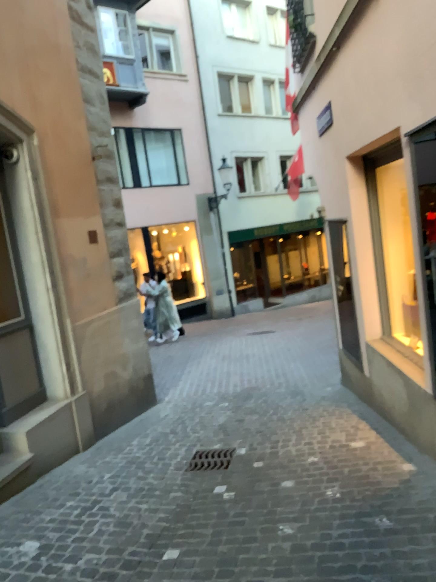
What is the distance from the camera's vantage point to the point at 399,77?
114 inches

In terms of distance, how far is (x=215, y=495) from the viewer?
3.37m

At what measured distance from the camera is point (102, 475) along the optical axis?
3916 mm

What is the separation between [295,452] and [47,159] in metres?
3.45

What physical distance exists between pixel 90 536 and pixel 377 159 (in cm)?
354

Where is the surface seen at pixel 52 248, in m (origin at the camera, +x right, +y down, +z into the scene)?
(-1.53, -0.34, 4.56)

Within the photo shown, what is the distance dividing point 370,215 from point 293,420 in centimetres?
210

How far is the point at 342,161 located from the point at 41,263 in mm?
2898

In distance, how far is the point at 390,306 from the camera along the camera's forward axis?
14.9 feet

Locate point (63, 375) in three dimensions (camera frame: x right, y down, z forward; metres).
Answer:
(-1.44, 0.85, 4.59)

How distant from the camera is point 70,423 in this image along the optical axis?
4.50 meters

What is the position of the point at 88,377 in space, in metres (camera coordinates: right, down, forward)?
(-1.28, 0.93, 4.90)

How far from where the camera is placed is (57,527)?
3068mm

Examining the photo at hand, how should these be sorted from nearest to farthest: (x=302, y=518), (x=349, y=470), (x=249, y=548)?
(x=249, y=548) → (x=302, y=518) → (x=349, y=470)

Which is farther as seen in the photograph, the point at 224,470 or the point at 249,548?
the point at 224,470

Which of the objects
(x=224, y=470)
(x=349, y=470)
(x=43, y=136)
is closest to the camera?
(x=349, y=470)

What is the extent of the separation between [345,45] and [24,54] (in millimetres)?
2795

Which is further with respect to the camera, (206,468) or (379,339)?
(379,339)

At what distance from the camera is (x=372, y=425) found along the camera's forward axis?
4.31 meters

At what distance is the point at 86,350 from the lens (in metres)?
4.92

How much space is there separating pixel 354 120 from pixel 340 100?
46 centimetres

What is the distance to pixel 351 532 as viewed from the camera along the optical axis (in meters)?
2.61
